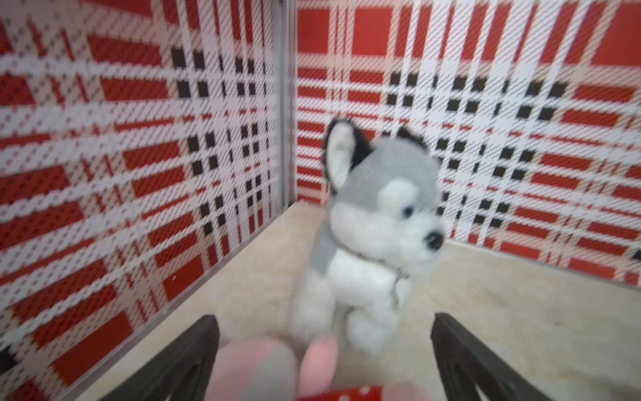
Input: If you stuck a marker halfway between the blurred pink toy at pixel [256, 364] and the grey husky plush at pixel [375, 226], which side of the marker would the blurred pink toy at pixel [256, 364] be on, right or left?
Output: left
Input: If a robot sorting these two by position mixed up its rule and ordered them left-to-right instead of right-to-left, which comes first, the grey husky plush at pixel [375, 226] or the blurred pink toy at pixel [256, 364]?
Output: the blurred pink toy
